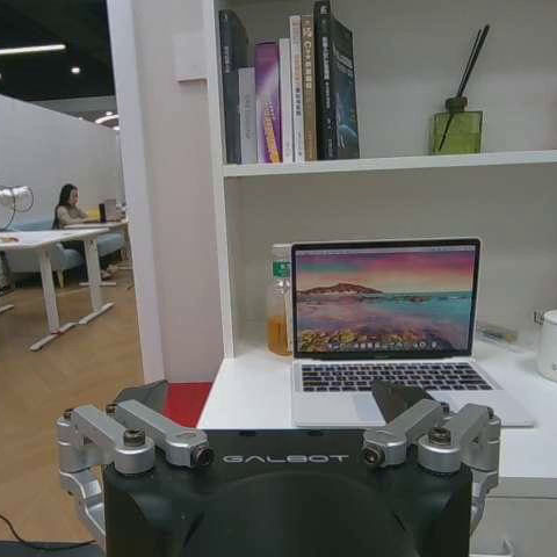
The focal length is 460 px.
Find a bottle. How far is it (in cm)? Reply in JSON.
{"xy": [463, 127], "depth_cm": 12.3}
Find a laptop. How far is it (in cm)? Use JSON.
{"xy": [383, 310], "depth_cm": 11.0}
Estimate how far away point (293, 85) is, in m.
0.106
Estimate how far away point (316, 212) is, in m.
0.135
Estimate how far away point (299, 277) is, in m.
0.110
